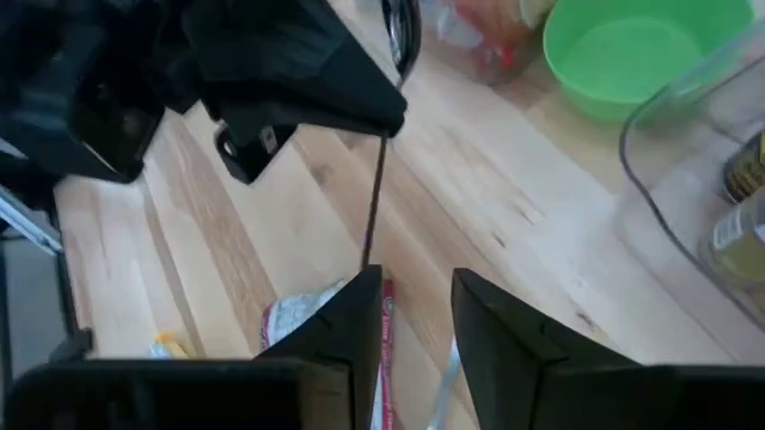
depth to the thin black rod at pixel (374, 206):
34.2 cm
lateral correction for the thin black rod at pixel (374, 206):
left
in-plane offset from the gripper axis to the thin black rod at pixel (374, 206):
left: 1.9 cm and down: 5.4 cm
